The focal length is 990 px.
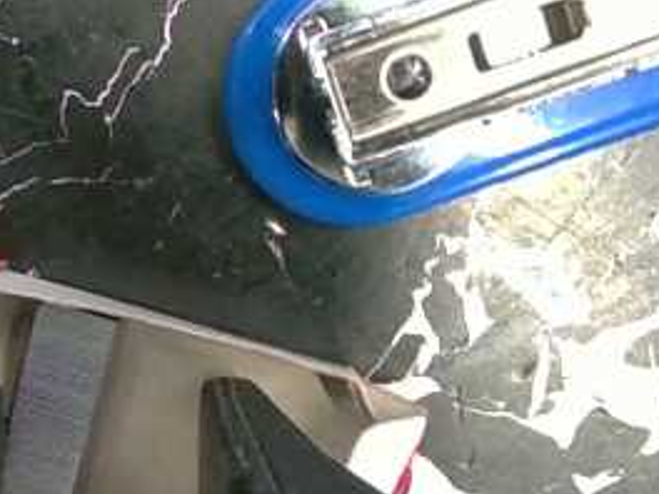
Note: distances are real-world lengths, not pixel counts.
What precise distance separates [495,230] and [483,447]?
0.033 metres

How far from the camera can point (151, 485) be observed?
0.466ft

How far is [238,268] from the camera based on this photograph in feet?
0.490

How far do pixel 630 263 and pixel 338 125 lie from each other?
5.8cm

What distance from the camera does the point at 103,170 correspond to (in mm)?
147

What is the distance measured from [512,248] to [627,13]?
4.2cm

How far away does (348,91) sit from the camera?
11.6cm

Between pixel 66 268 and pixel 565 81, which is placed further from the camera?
pixel 66 268

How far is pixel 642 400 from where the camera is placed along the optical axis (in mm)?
152

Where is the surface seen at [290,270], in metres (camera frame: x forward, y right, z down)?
(0.149, -0.006, 0.004)

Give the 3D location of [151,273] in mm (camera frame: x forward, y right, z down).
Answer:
(150, -28, 4)

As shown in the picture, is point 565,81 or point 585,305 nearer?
point 565,81

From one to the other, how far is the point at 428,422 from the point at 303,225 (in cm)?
3.6

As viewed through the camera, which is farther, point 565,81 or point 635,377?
point 635,377

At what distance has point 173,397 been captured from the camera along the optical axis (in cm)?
14.1

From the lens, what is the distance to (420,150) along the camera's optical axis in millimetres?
137

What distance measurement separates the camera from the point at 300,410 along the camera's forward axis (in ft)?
0.463

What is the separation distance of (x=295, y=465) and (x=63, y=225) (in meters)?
0.064

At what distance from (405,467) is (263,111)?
2.19 inches

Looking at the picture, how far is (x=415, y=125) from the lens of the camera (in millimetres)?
116

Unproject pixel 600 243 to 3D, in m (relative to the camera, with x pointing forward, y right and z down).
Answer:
(0.148, 0.038, 0.000)
